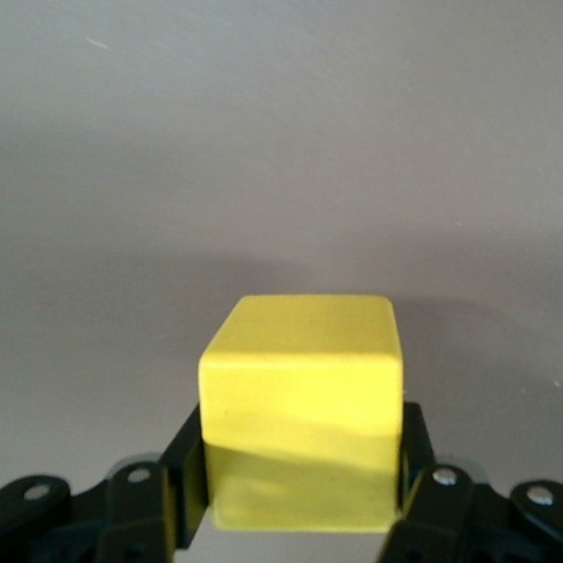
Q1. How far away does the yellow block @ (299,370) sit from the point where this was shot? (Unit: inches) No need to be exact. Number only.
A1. 5

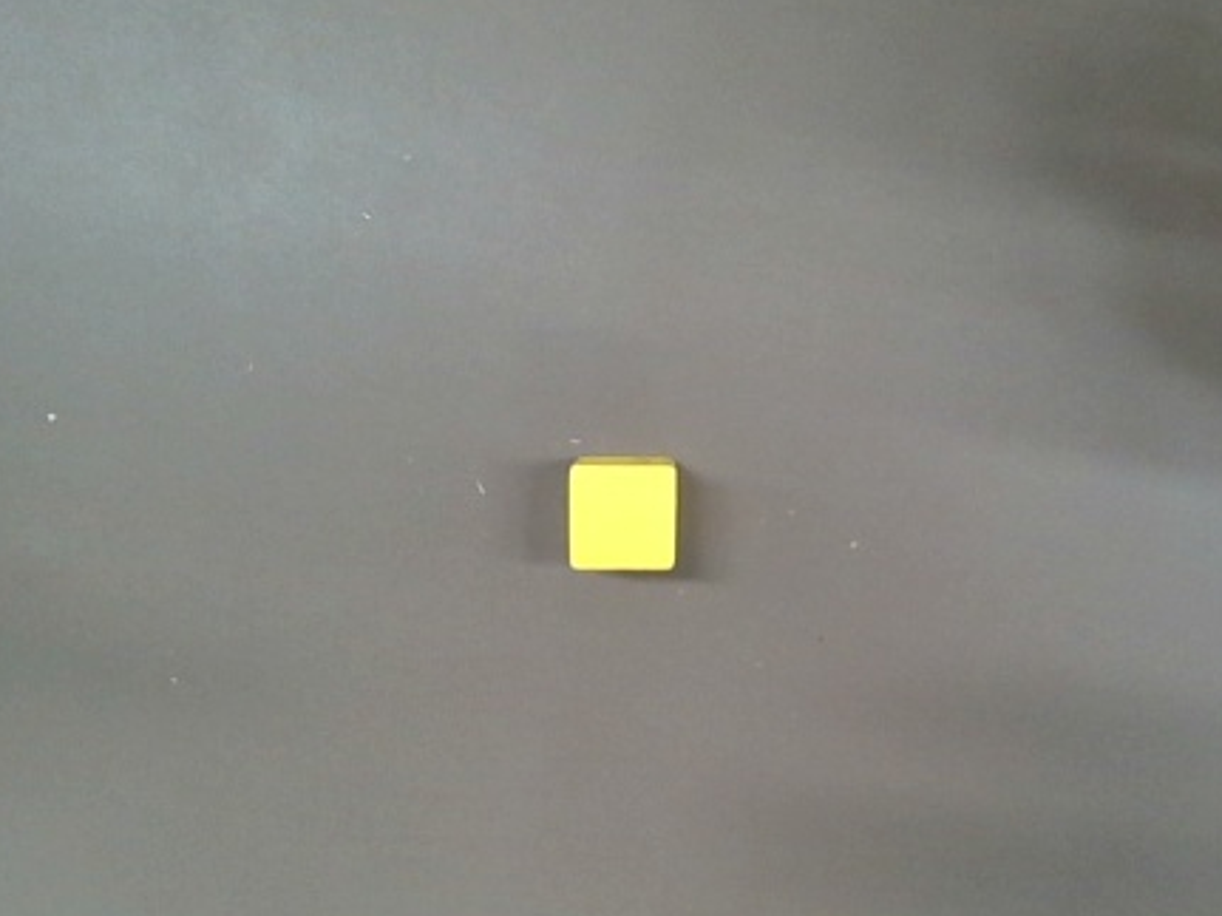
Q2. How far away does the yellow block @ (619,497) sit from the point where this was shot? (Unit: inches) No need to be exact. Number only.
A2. 20

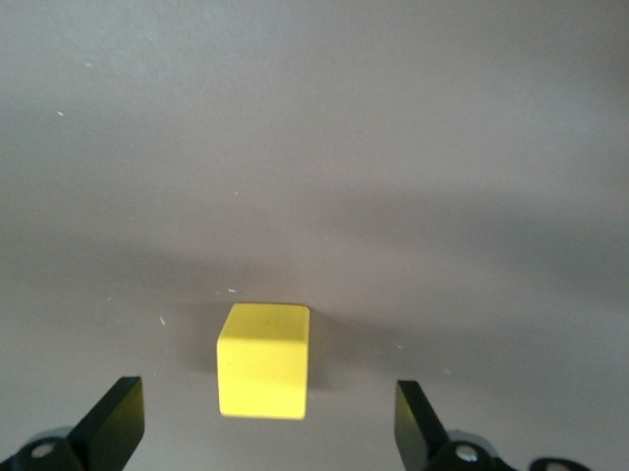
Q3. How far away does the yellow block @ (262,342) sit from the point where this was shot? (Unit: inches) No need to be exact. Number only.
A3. 9

